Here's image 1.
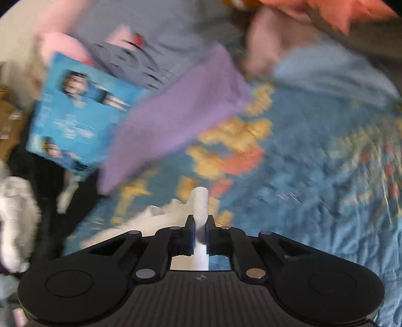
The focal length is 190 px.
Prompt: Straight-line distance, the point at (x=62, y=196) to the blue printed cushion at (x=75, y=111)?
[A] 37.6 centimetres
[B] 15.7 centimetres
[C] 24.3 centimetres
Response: [A]

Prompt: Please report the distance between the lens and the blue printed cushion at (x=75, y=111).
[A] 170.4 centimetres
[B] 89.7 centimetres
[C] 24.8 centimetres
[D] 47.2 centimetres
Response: [D]

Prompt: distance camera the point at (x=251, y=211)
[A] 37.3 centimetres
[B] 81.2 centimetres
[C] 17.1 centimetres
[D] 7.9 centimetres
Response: [C]

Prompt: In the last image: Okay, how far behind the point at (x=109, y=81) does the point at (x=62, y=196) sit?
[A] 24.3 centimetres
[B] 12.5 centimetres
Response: [B]

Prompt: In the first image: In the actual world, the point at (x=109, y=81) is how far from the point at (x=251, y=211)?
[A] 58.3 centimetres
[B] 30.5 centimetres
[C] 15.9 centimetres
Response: [A]

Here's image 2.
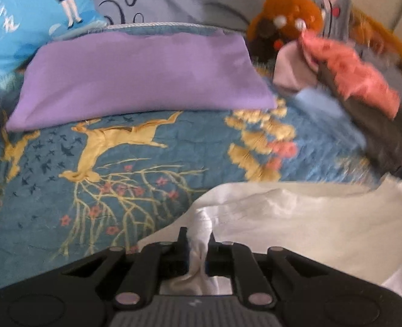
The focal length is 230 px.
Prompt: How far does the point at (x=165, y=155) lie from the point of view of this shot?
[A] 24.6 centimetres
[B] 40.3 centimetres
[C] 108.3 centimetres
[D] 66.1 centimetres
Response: [A]

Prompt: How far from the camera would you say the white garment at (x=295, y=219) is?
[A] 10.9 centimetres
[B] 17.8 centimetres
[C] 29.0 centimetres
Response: [B]

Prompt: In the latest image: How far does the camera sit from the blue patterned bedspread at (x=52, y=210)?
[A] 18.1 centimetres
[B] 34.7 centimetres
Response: [A]

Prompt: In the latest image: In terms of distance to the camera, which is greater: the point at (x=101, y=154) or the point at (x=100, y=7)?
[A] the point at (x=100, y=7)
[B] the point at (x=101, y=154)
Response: [A]

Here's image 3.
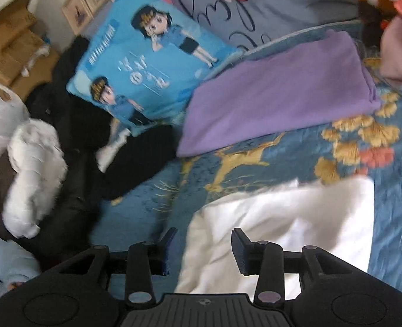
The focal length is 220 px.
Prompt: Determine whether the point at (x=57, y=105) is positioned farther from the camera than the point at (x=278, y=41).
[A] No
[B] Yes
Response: [B]

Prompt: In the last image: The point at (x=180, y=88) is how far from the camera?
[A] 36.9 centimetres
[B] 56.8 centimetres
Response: [B]

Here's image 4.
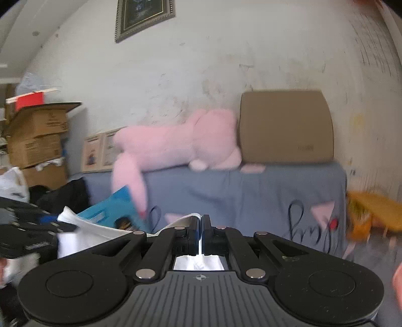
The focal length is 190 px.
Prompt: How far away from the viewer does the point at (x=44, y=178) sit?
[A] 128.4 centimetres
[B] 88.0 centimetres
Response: [B]

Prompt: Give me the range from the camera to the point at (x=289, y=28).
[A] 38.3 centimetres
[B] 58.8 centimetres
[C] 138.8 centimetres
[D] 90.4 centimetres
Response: [B]

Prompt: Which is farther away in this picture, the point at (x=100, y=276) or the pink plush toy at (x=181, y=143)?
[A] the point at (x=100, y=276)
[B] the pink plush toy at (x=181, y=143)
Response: [B]

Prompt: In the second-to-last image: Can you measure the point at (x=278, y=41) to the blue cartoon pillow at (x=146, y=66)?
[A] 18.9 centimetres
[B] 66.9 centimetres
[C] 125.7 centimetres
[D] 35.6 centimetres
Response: [D]

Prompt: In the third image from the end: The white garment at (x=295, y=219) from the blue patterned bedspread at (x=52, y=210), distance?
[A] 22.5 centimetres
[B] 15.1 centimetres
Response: [A]

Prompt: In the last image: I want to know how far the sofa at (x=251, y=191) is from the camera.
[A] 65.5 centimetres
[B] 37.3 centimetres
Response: [A]

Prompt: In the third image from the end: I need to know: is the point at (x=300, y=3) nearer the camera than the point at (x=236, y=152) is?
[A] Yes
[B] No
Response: [B]

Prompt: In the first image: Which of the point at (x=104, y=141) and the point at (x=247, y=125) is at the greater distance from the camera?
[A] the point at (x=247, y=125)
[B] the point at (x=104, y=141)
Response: [B]

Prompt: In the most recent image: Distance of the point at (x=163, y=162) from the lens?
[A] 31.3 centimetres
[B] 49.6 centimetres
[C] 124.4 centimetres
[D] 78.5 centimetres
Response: [D]

